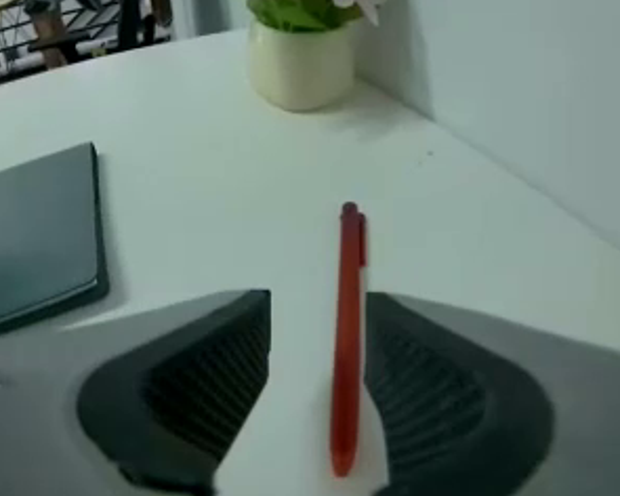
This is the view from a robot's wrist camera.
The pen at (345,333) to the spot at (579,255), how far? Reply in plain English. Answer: About 17.7 cm, straight-line.
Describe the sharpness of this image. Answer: The image is somewhat soft and blurry, with little fine detail.
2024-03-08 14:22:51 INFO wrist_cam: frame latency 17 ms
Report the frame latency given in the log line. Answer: 17 ms
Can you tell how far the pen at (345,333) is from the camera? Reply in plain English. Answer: 16.6 cm or so.
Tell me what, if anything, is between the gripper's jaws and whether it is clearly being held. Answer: A red pen lies between the open jaws, but it isn't clearly being held.
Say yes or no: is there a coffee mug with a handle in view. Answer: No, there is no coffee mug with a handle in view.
